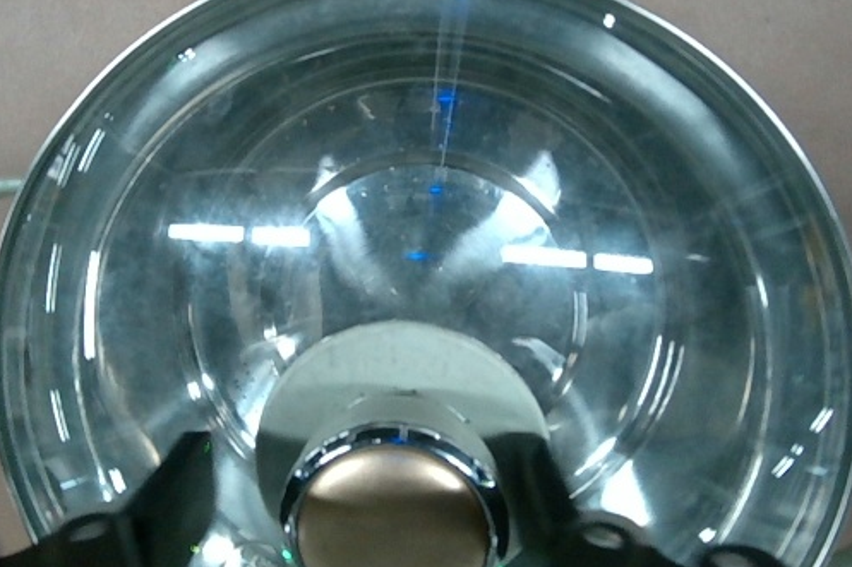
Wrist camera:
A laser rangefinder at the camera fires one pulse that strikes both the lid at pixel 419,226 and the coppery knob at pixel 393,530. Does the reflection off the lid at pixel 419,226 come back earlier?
no

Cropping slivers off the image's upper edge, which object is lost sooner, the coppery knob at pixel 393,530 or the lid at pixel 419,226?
the lid

